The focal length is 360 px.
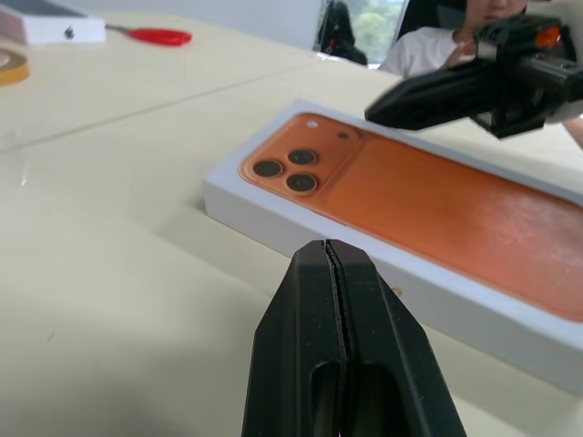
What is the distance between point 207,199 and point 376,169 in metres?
0.085

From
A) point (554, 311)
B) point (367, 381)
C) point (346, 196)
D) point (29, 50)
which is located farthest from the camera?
point (29, 50)

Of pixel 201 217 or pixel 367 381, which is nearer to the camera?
pixel 367 381

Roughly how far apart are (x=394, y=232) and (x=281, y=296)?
0.090 metres

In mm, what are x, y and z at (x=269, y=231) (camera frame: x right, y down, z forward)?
(-11, 6, 167)

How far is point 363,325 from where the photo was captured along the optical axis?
0.062 m

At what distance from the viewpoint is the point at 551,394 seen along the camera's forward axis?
131 millimetres

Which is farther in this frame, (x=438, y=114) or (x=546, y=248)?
(x=438, y=114)

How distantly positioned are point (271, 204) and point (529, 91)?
0.153 metres

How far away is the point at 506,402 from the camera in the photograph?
12.4cm

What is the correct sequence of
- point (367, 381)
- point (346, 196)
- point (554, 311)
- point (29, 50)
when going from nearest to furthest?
1. point (367, 381)
2. point (554, 311)
3. point (346, 196)
4. point (29, 50)

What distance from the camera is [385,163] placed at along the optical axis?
0.611ft

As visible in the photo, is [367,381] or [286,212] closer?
[367,381]

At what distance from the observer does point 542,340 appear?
123mm

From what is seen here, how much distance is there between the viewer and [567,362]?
0.124m

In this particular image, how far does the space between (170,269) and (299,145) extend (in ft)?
0.304

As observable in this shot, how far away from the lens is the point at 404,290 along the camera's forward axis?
141 millimetres

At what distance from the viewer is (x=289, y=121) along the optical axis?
21.0cm

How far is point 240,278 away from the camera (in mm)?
153

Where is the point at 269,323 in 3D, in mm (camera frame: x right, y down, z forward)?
(-4, 19, 66)

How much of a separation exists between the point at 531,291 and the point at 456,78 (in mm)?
119

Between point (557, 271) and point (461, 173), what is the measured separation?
6.4cm

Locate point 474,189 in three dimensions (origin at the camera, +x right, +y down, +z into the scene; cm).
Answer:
(8.8, -1.5, 17.6)
